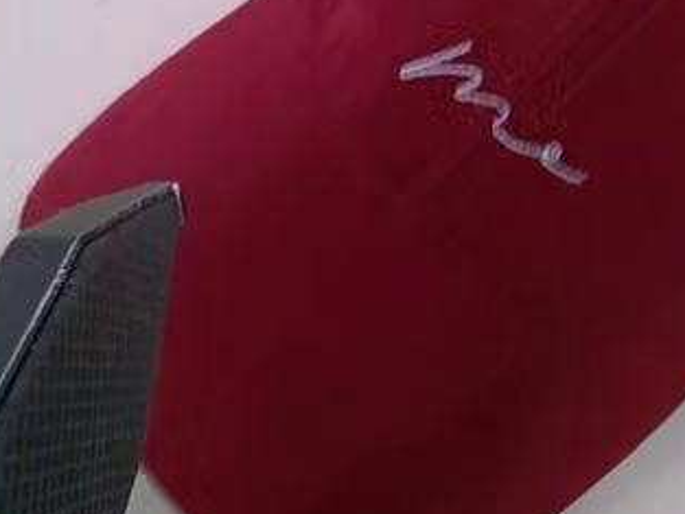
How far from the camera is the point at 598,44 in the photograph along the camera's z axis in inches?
5.44

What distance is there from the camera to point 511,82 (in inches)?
5.62

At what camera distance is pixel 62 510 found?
0.070 meters

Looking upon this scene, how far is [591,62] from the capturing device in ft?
0.456

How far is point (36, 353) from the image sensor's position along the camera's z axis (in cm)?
6.5

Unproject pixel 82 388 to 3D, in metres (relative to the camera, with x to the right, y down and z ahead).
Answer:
(-0.021, 0.011, 0.072)

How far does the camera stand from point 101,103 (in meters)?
0.216

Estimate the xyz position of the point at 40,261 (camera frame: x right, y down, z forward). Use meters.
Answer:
(-0.026, 0.000, 0.074)

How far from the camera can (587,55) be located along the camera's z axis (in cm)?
13.9

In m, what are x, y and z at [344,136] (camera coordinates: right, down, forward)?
(0.000, -0.022, 0.159)

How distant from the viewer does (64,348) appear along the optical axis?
0.069m

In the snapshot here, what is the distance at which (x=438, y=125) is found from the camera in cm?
14.9
